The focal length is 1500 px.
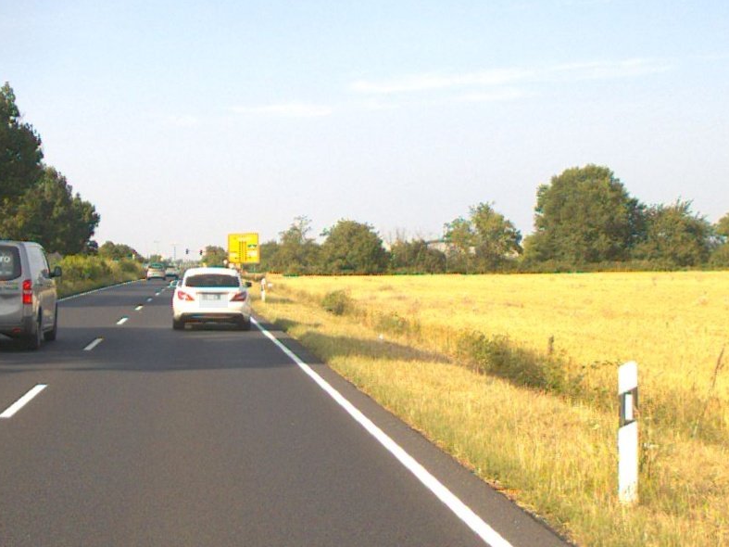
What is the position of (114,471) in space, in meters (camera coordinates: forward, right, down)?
(10.96, -1.85, 1.39)

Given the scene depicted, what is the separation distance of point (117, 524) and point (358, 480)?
248 centimetres

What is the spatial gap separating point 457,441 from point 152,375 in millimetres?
8358

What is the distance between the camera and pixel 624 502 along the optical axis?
908 centimetres

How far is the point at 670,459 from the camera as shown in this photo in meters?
12.6

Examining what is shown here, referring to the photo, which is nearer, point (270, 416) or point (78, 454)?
point (78, 454)

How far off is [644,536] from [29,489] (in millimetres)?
4120

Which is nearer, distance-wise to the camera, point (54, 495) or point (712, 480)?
point (54, 495)

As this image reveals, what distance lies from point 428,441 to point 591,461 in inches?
78.9

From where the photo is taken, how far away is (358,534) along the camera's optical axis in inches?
336

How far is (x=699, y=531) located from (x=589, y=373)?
18.2 metres

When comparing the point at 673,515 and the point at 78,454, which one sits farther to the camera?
the point at 78,454

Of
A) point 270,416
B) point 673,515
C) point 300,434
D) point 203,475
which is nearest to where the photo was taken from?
point 673,515

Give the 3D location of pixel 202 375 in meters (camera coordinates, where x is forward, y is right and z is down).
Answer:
(20.40, -2.22, 1.34)

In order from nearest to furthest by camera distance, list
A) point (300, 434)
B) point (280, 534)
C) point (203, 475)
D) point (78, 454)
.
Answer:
point (280, 534) < point (203, 475) < point (78, 454) < point (300, 434)

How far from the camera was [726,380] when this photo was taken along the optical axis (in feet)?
75.1

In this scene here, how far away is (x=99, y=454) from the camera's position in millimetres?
12001

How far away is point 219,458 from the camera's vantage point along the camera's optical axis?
11.9m

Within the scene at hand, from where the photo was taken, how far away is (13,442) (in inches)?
493

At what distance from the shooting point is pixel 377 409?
1604 centimetres

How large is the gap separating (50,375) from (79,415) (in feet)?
17.9

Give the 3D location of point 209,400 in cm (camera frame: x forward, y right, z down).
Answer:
(1665, -173, 136)

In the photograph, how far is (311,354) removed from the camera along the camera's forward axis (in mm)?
25434
